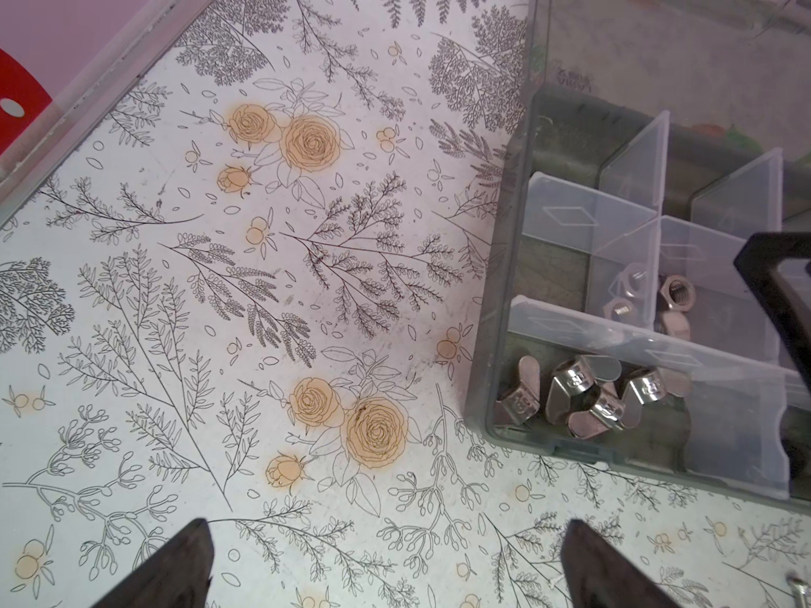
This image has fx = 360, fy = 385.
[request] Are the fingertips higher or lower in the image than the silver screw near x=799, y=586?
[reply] higher
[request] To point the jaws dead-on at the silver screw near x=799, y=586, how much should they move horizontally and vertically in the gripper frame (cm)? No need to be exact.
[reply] right 26cm; down 15cm
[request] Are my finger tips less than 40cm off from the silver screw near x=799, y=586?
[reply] yep
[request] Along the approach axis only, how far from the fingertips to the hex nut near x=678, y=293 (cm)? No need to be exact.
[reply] roughly 17cm
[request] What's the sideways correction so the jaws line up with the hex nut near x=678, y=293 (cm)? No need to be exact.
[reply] right 19cm
